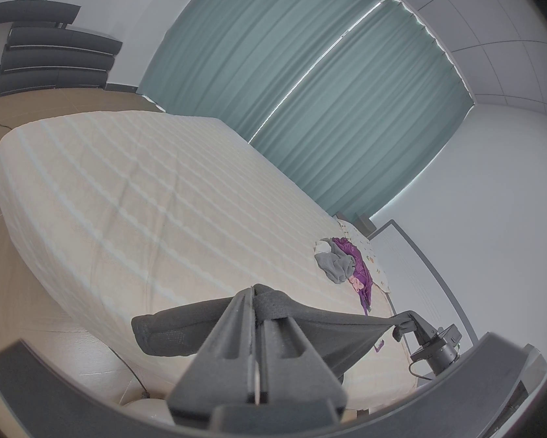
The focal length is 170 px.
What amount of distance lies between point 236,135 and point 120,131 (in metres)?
1.02

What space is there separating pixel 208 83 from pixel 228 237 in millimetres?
1797

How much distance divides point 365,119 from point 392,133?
358mm

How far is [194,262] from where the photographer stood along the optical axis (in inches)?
12.98

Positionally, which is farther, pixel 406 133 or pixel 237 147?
pixel 406 133

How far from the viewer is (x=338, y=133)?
1.55m

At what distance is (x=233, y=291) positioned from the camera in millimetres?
353

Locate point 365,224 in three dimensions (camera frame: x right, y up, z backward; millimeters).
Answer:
(1084, -76, -1881)

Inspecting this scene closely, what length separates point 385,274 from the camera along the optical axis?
1258 mm

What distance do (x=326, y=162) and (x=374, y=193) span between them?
712 millimetres

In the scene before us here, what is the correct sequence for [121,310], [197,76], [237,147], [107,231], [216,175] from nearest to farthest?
[121,310]
[107,231]
[216,175]
[237,147]
[197,76]

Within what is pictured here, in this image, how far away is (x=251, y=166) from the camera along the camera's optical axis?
1009mm

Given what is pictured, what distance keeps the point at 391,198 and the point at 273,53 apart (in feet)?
6.78

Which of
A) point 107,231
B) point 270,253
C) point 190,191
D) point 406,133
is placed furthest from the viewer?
point 406,133

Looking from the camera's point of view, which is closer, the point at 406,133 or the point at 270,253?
the point at 270,253

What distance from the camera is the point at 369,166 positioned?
1695 millimetres

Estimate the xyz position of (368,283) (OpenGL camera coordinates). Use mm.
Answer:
(529, -359, -859)

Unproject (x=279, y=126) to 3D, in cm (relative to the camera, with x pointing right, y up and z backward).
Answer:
(7.1, 92.6, -156.5)

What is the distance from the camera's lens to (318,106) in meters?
1.43

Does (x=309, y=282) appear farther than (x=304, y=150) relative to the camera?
No

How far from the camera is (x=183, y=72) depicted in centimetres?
127.6

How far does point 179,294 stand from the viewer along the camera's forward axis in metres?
0.27

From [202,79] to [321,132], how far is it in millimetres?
1380
